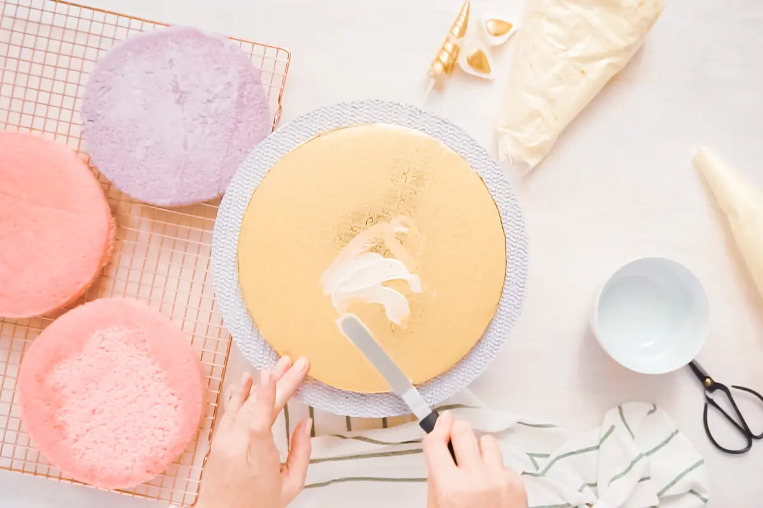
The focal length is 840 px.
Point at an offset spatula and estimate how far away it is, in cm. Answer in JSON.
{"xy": [390, 371], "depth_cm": 73.4}
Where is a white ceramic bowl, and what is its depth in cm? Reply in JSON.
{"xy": [652, 315], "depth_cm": 88.6}
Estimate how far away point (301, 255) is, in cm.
76.5
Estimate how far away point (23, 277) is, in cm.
83.6
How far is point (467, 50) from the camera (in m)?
0.912
